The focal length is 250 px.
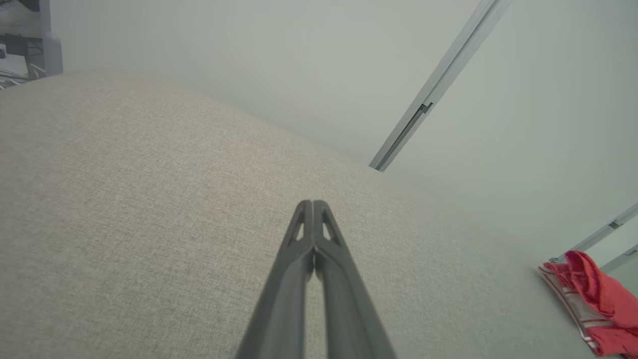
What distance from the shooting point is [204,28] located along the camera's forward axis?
630mm

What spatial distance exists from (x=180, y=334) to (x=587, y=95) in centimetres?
111.3

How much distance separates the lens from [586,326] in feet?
1.200

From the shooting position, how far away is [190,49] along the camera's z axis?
25.79 inches

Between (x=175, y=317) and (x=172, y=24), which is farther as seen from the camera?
(x=172, y=24)

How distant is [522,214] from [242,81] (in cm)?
112.9

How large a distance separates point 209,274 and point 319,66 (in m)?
0.630

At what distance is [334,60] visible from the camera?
2.216ft

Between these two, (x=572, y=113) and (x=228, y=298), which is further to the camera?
(x=572, y=113)

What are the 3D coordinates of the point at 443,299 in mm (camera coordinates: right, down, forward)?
(144, 139, 277)

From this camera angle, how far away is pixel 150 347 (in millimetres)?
140

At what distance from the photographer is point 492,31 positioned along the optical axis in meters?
0.640

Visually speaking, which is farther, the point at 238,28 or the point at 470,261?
the point at 238,28

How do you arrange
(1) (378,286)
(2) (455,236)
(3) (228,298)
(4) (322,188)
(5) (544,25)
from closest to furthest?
(3) (228,298) < (1) (378,286) < (4) (322,188) < (2) (455,236) < (5) (544,25)

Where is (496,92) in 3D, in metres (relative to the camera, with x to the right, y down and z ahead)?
(0.521, -0.255, 0.720)

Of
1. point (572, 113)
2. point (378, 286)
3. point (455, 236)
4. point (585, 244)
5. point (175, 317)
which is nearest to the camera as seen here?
point (175, 317)

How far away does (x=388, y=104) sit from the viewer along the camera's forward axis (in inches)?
29.13

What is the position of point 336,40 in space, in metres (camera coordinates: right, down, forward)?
(0.047, -0.359, 0.648)

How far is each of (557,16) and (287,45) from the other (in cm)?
70.0

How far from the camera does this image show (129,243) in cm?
17.9

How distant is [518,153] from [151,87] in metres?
1.029

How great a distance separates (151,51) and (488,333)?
91.0 centimetres

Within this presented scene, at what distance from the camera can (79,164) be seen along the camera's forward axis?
212 mm
